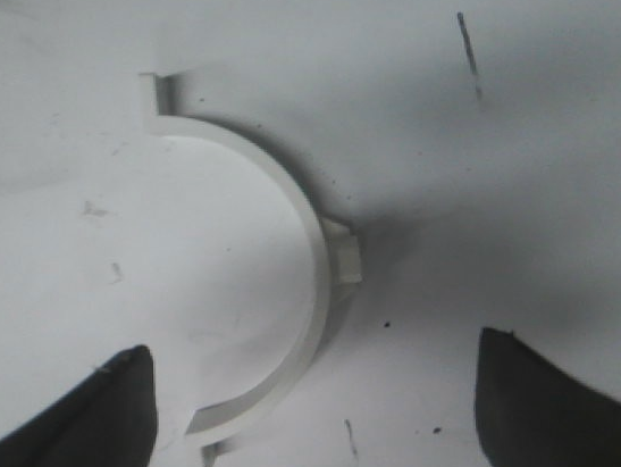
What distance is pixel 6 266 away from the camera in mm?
221

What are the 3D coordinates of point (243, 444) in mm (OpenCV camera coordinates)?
(-27, 86, 230)

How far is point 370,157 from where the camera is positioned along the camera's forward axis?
222 millimetres

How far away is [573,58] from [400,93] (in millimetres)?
70

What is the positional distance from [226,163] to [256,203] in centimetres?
2.0

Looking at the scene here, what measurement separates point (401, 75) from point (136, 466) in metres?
0.17

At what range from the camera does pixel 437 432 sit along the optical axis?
23.2 centimetres

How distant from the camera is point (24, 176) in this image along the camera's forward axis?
0.22 metres

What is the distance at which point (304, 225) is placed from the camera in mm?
222

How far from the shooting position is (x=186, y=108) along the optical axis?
0.717ft

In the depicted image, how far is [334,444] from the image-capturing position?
0.23 metres

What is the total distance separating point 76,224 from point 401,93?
138mm

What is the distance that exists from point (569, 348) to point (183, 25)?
0.20 meters

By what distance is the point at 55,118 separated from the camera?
0.714ft

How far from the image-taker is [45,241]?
0.22m

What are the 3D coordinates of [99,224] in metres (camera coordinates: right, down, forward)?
(-0.083, -0.004, 0.221)

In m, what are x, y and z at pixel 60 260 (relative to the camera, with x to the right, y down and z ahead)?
(-0.099, 0.011, 0.222)

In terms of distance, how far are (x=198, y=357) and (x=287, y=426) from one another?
0.05 m
